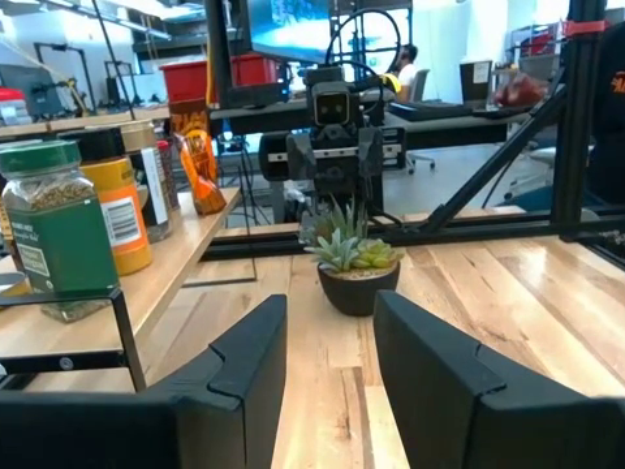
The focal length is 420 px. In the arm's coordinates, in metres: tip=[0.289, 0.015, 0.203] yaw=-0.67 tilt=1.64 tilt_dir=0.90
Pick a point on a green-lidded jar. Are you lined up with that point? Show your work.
Green-lidded jar: at (51, 202)
Going straight down, the gripper lands: below the picture
Offset right in the picture: about -0.151 m
Offset up in the picture: about 0.136 m
Picture right, in the arm's axes = (cos(yaw), sin(yaw)) = (cos(-0.67), sin(-0.67)) = (0.784, -0.621)
Picture up, in the arm's axes = (-sin(yaw), cos(yaw)) = (0.621, 0.784)
Move = offset right * picture right + offset up * picture up = -0.151 * (0.784, -0.621) + 0.136 * (0.621, 0.784) = (-0.034, 0.200) m
Goal = tip + move = (0.289, 0.015) + (-0.034, 0.200) = (0.255, 0.215) m
Distance to move = sqrt((-0.034)^2 + 0.200^2) = 0.203 m
Lined up (within 0.02 m)? 0.203 >= 0.02, so no
